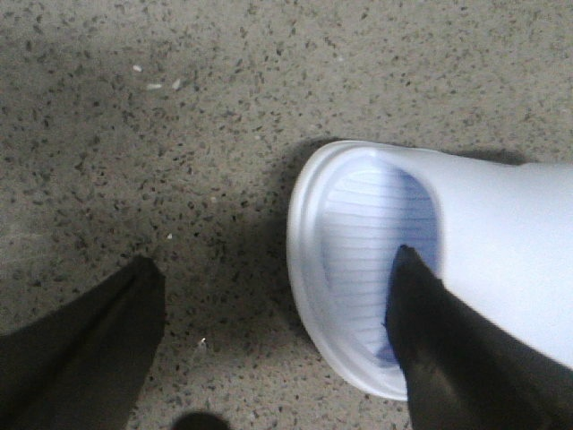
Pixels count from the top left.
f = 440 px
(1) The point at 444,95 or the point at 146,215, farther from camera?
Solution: point at 444,95
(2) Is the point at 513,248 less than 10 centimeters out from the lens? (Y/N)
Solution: N
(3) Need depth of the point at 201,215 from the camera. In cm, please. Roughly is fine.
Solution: 16
